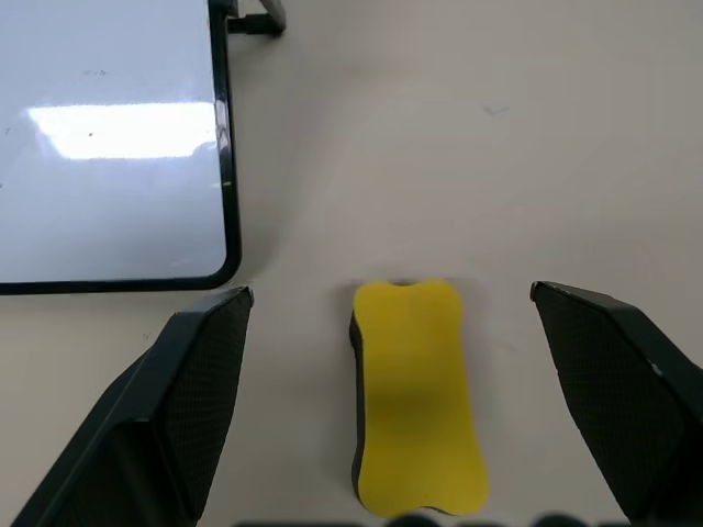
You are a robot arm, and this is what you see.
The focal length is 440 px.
Tell me how far into the scene the yellow eraser at (x=415, y=395) sits, measured from the camera. A rough figure will do. -> Maybe 141 millimetres.
closest to cam between the surface at (x=624, y=357) and the surface at (x=336, y=287)? -> I'd say the surface at (x=624, y=357).
Tell me the depth offset from the surface at (x=629, y=449) to the surface at (x=376, y=418). A rough figure will do. -> The surface at (x=376, y=418) is 69 millimetres farther back.
Between the surface at (x=416, y=378) and the surface at (x=298, y=30), which is further from where the shot was taken? -> I'd go with the surface at (x=298, y=30).
Is the surface at (x=413, y=396) at less than 320 millimetres from the camera? True or false? -> true
How far would I have to move to get from the surface at (x=298, y=30) to the yellow eraser at (x=415, y=395) in a straight line? A rough figure will do. -> Close to 142 millimetres.
